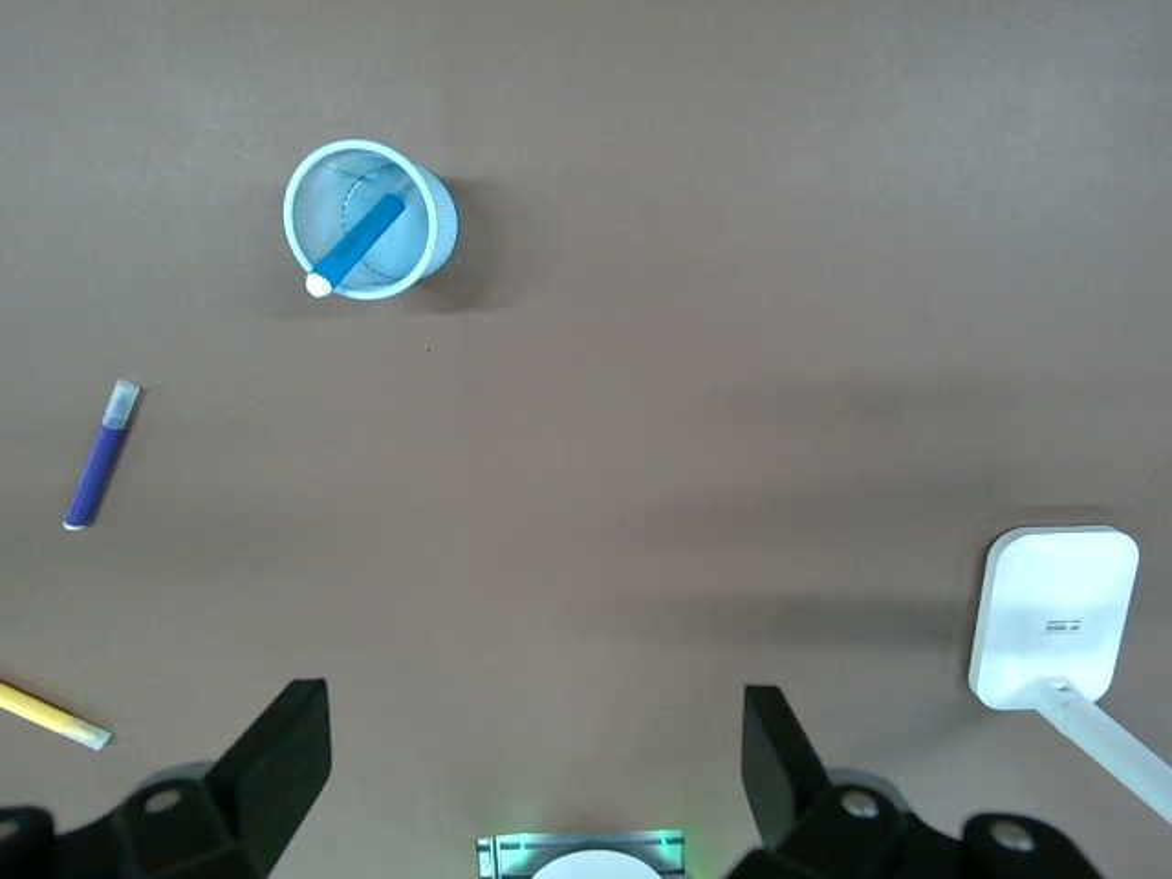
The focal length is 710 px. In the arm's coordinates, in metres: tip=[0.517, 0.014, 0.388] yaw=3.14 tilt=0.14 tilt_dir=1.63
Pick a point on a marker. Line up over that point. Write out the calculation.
Marker: pixel (361, 240)
Where the gripper would land: (565, 388)
Offset right in the image ≈ -0.122 m
Offset up in the image ≈ 0.111 m
Image right, in the arm's axes = (cos(yaw), sin(yaw)) = (cos(3.14), sin(3.14)) = (-1.000, 0.002)
Image up, in the arm's axes = (-sin(yaw), cos(yaw)) = (-0.002, -1.000)
Move = offset right × image right + offset up × image up = -0.122 × (-1.000, 0.002) + 0.111 × (-0.002, -1.000) = (0.122, -0.111) m
Target = tip + move = (0.517, 0.014) + (0.122, -0.111) = (0.639, -0.097) m
Length of the move = √(0.122² + (-0.111)²) = 0.165 m
Lined up before the move (within 0.02 m)? 0.165 ≥ 0.02, so no
